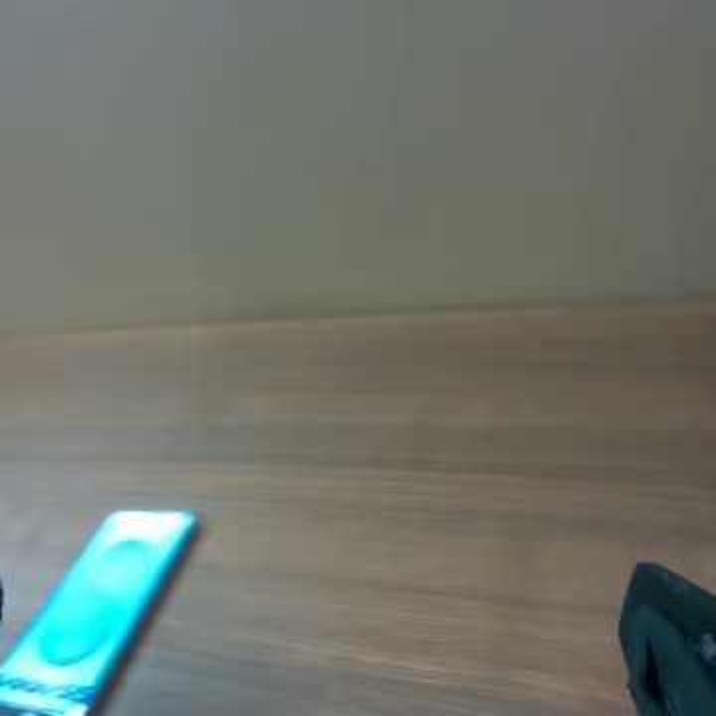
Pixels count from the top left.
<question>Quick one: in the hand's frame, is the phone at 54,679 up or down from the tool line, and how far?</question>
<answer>It's 23.3 cm down in the gripper's frame.</answer>
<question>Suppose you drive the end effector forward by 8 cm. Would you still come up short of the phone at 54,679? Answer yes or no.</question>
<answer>Yes.</answer>
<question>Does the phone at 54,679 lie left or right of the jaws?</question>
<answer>The answer is left.</answer>
